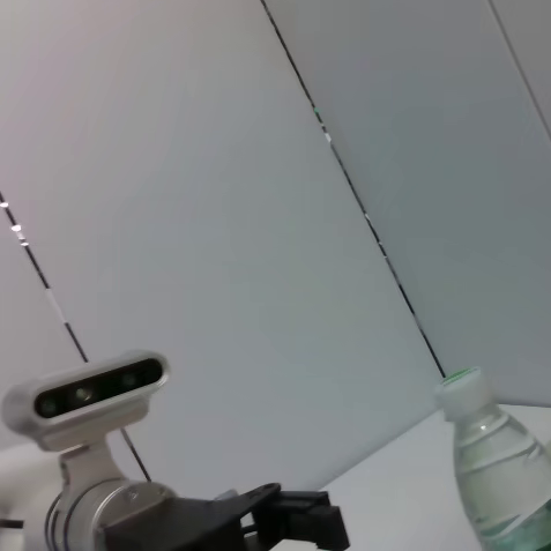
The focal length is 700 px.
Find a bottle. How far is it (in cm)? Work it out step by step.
Location: (508, 475)
Endpoints: (459, 489), (545, 451)
Size in pixels = √((545 - 459)² + (489 - 451)²) = 94 px
Actual size ≈ 5.4 cm
Depth = focal length · actual size / size in pixels = 700 · 5.4 / 94 = 40.2 cm
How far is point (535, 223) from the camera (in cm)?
68.1
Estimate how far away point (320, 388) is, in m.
0.932
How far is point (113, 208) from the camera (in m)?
0.856
